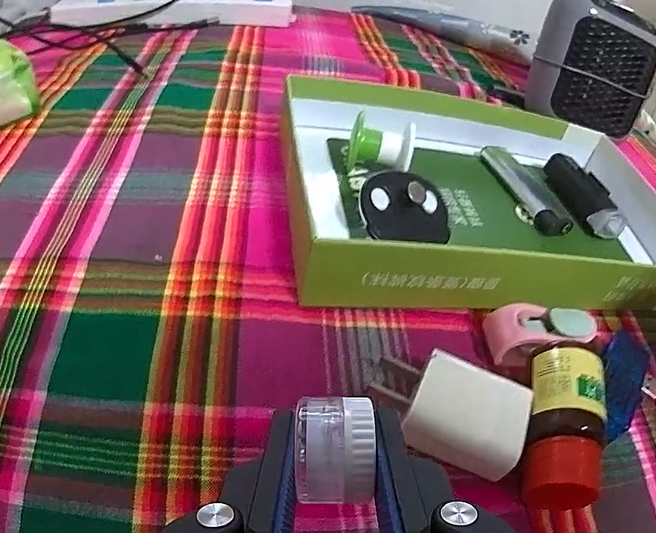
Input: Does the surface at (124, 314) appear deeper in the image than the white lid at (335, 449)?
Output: Yes.
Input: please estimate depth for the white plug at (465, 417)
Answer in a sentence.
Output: The camera is separated from the white plug at (465, 417) by 13.7 cm.
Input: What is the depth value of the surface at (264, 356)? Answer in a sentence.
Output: The distance from the camera to the surface at (264, 356) is 16.3 cm.
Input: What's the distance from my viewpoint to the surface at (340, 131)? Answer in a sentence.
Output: The distance from the camera to the surface at (340, 131) is 28.1 cm.
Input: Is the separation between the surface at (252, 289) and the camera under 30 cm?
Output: Yes.
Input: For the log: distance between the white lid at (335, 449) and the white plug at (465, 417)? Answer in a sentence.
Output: The Euclidean distance from the white lid at (335, 449) to the white plug at (465, 417) measures 5.6 cm.
